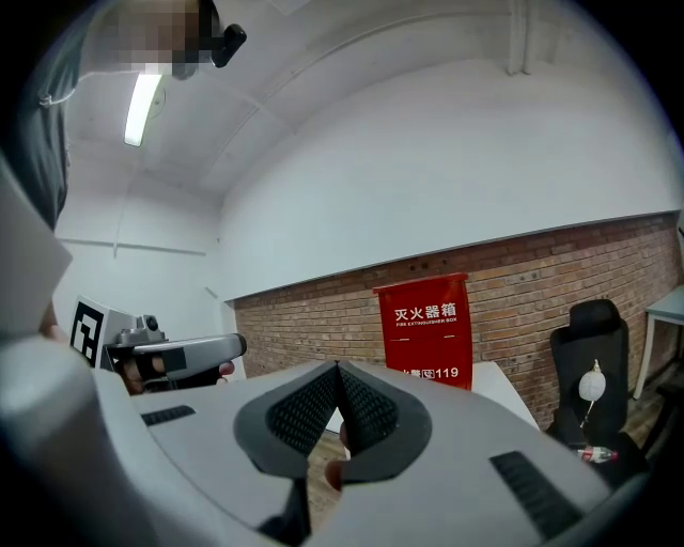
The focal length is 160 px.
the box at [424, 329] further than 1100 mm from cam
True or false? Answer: false
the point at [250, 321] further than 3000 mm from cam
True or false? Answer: false
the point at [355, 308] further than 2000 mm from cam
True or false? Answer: false
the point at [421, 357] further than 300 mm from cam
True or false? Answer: true
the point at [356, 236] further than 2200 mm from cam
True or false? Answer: false
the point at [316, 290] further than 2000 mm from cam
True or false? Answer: false
